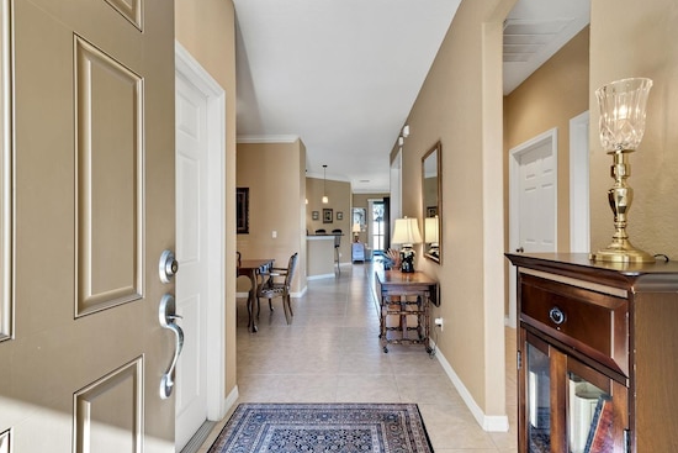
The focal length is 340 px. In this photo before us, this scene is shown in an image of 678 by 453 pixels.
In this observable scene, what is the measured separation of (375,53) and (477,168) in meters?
1.66

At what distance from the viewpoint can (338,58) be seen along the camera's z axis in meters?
3.26

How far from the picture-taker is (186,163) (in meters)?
1.93

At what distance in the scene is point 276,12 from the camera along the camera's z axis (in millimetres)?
2587

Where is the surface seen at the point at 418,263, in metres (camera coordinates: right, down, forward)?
(1.04, 0.49, 4.51)

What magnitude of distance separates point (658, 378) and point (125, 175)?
121 cm

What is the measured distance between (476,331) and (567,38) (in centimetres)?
256

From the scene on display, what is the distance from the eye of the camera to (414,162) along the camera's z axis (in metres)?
4.53

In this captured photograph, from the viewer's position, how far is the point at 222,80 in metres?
2.30

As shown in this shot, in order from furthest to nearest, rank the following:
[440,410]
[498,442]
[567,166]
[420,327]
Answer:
[420,327]
[567,166]
[440,410]
[498,442]

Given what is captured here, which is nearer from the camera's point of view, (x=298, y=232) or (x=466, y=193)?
(x=466, y=193)

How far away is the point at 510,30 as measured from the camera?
280cm

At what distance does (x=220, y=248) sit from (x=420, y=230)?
264 cm

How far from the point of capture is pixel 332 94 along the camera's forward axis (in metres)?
4.16

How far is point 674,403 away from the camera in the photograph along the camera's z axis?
683mm

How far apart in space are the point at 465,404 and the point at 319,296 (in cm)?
421

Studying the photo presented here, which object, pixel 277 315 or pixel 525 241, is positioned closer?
pixel 525 241

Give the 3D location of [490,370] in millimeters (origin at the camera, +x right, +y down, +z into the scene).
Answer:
(918, 879, 2077)

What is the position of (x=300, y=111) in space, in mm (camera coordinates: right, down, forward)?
(-532, -1567, 4771)

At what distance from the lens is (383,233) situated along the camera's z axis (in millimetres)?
14183

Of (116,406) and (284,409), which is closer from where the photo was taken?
(116,406)

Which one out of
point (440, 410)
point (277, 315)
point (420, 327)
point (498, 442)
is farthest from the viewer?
point (277, 315)

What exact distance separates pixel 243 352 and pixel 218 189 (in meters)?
1.93
